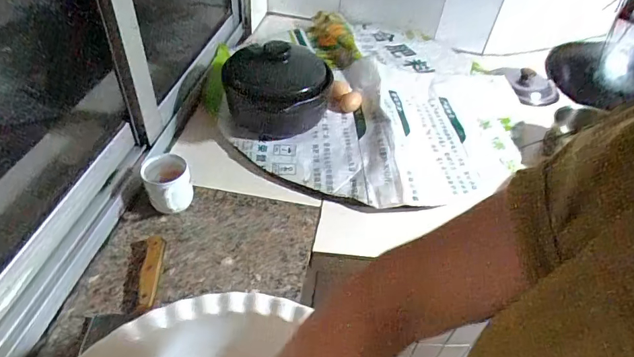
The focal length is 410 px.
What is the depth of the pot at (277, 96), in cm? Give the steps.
Edges: (221, 81), (333, 81)
Physical size ≈ 24.1 cm
Size in pixels = 333 − 221 = 112 px
Distance from the camera = focal length × physical size / size in pixels = 410 × 24.1 / 112 = 88.2 cm
